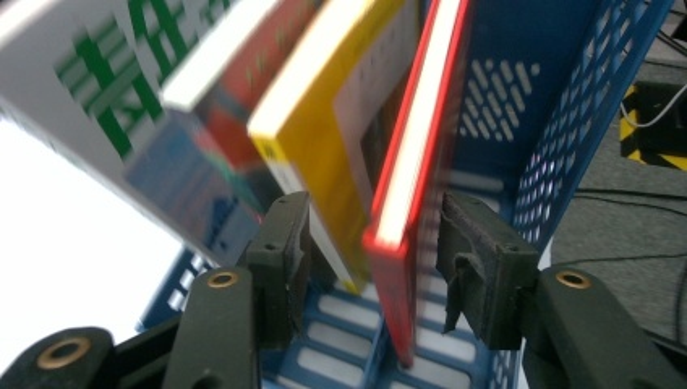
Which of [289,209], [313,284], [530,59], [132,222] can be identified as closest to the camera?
[289,209]

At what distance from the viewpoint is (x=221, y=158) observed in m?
0.150

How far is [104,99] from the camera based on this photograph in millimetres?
170

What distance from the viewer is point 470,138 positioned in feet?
1.110

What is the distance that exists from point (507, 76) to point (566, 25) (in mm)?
52

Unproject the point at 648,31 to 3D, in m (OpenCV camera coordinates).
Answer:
(0.116, -0.062, 0.133)

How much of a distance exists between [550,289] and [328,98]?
0.129 meters

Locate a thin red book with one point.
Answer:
[409, 201]

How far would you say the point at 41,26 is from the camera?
0.465 feet

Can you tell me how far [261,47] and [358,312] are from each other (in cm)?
24.3

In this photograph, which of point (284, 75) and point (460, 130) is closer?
point (284, 75)

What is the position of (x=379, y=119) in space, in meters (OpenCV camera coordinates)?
(0.024, -0.050, 0.232)

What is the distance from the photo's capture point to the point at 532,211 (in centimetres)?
25.6

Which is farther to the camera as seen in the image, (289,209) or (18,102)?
(18,102)

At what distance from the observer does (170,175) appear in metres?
0.215

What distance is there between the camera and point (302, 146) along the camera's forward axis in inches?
6.28

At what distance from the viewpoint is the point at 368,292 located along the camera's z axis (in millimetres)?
325

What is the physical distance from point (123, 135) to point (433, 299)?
26.5cm
